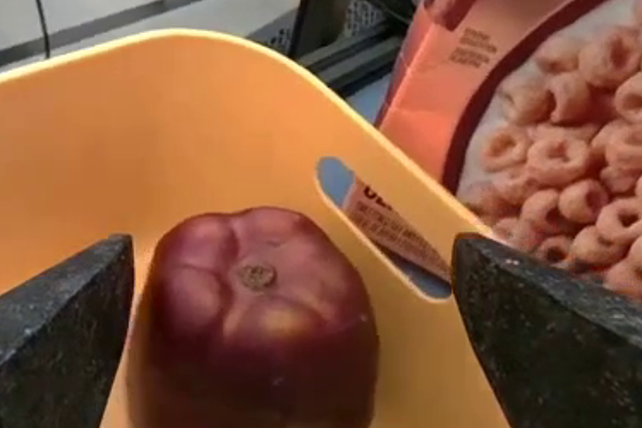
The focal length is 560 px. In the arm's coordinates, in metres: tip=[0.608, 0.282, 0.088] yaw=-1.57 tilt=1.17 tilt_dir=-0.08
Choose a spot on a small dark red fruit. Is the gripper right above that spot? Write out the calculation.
Small dark red fruit: at (254, 341)
Going straight down, the gripper lands at: (301, 266)
Gap right in the picture ≈ -0.009 m
Gap up in the picture ≈ -0.015 m
Picture right, in the arm's axes = (cos(yaw), sin(yaw)) = (cos(-1.57), sin(-1.57)) = (0.001, -1.000)
Picture up, in the arm's axes = (-sin(yaw), cos(yaw)) = (1.000, 0.001)
Move = gap right × picture right + gap up × picture up = -0.009 × (0.001, -1.000) + (-0.015) × (1.000, 0.001) = (-0.015, 0.009) m
Goal = tip + move = (0.608, 0.282) + (-0.015, 0.009) = (0.593, 0.291) m
Distance to move = √((-0.015)² + 0.009²) = 0.017 m
Lined up (within 0.02 m)? 0.017 < 0.02, so yes
